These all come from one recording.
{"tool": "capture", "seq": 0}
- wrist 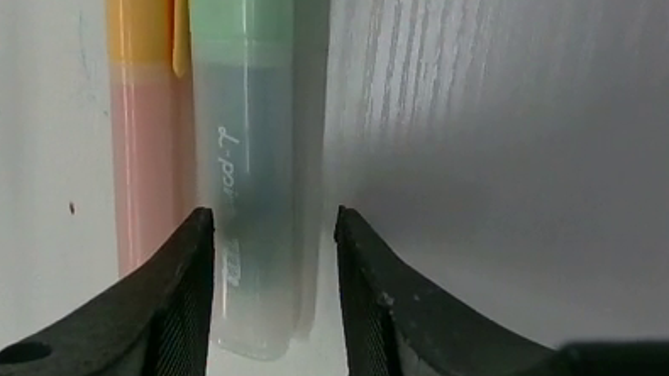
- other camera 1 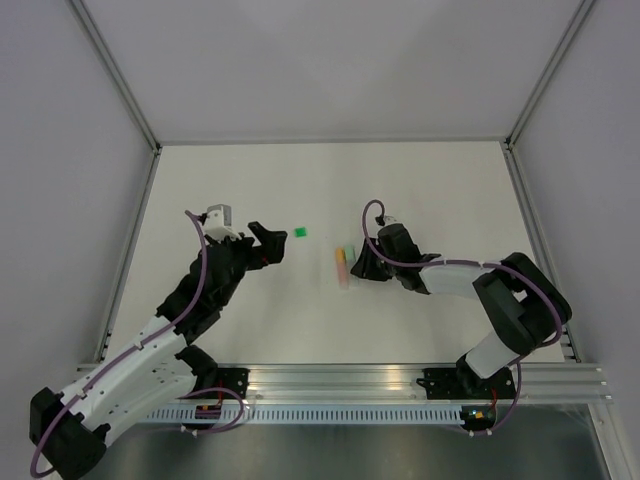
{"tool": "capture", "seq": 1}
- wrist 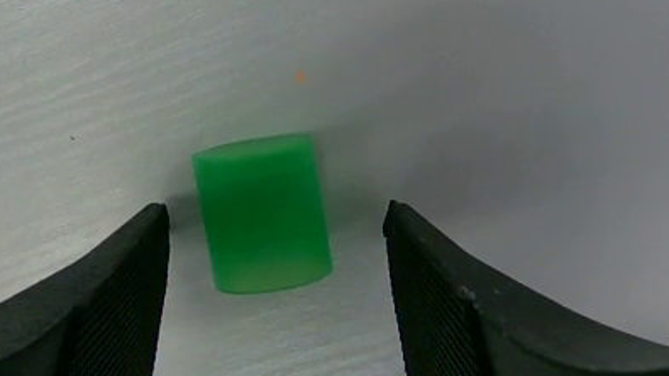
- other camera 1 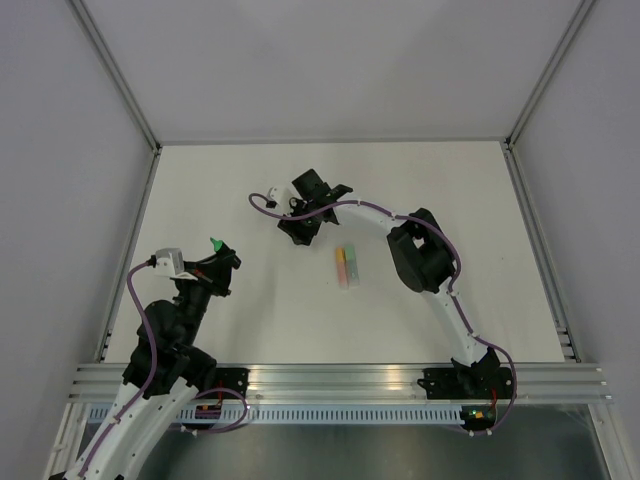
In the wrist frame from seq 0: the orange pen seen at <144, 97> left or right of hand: left
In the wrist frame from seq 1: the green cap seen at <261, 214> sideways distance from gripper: left 3 mm
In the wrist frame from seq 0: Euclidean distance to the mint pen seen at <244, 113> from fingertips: 26 mm
